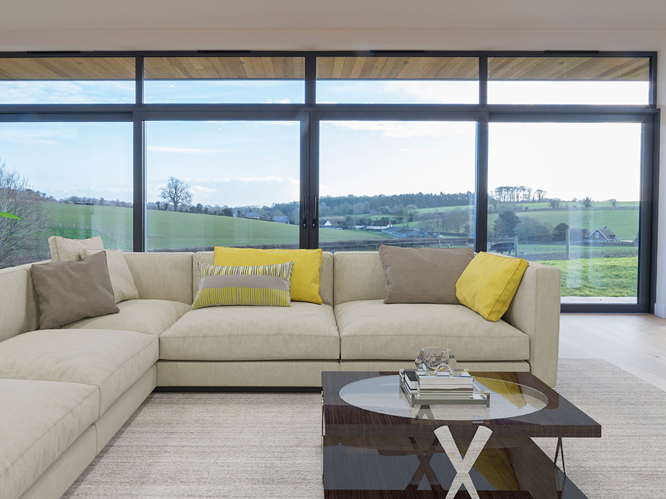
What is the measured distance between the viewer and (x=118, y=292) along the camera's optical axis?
11.8 feet

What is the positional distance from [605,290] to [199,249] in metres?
4.28

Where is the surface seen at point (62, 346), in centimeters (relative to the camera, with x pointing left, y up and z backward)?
(123, -43, -245)

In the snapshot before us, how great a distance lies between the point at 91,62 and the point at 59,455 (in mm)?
4774

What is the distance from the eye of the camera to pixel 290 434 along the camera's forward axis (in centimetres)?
256

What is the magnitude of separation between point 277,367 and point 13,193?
13.7 feet

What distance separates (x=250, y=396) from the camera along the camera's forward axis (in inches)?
123

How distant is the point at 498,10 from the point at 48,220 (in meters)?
4.90

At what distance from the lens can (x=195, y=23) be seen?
515cm

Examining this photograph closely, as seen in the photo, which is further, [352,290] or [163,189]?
[163,189]

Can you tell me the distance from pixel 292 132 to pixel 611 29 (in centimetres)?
329

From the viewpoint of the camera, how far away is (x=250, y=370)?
3099 millimetres

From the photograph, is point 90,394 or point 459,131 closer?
point 90,394

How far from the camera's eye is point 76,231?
569 centimetres

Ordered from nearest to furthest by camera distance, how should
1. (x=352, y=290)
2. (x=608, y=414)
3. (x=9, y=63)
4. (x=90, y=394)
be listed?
(x=90, y=394), (x=608, y=414), (x=352, y=290), (x=9, y=63)

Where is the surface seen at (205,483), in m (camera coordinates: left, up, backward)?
(0.49, -0.87, -2.09)

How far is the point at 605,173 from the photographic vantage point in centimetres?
588

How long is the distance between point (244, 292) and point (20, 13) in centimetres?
358

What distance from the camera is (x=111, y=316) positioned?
3.17 m

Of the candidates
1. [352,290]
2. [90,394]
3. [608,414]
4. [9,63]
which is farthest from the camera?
[9,63]

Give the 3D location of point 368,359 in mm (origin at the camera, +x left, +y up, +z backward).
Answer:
(-185, -605, -3115)

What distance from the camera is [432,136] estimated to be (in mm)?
5757

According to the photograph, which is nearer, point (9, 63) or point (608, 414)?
point (608, 414)
